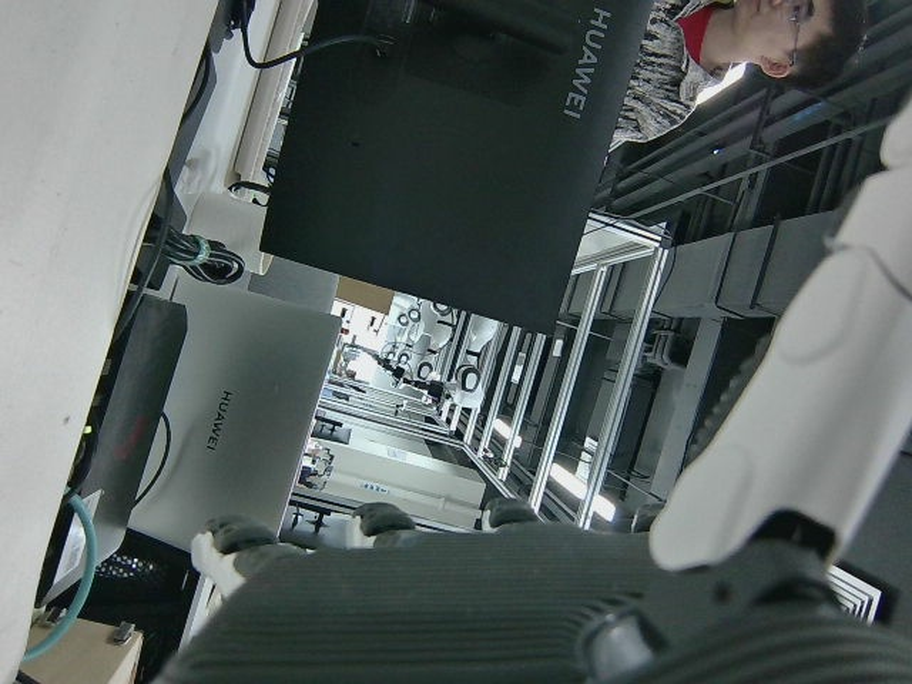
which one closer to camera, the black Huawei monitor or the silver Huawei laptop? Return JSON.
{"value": "black Huawei monitor"}
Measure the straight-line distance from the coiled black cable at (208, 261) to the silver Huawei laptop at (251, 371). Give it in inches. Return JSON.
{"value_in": 7.7}
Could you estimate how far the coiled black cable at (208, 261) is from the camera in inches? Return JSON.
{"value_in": 23.3}
